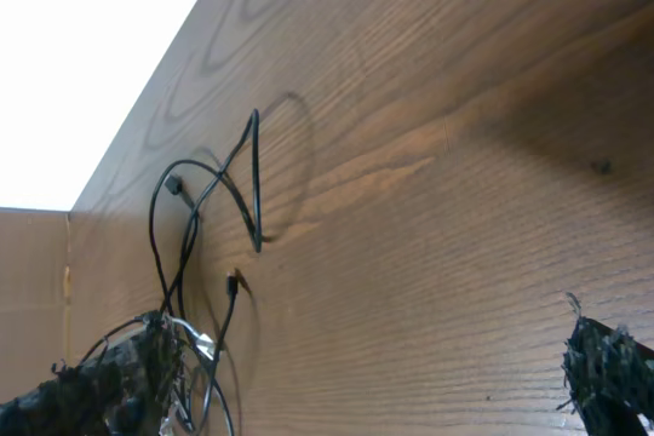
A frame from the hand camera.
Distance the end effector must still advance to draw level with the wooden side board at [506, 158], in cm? Around 12.1 cm forward.
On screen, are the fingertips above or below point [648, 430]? The fingertips appear above point [648, 430] in the picture.
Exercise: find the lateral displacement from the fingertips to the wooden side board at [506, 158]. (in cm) It's 7.2 cm to the right.
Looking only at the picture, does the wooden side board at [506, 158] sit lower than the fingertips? No.
